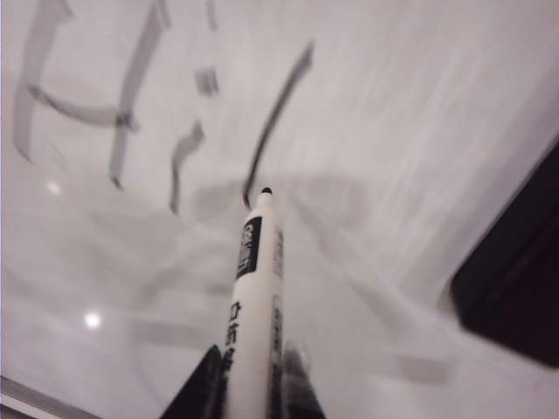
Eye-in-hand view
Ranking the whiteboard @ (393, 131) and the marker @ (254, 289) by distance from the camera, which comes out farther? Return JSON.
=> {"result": "whiteboard"}
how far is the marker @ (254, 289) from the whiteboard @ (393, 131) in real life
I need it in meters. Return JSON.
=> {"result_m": 0.092}
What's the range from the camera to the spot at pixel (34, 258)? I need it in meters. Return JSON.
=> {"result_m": 0.240}
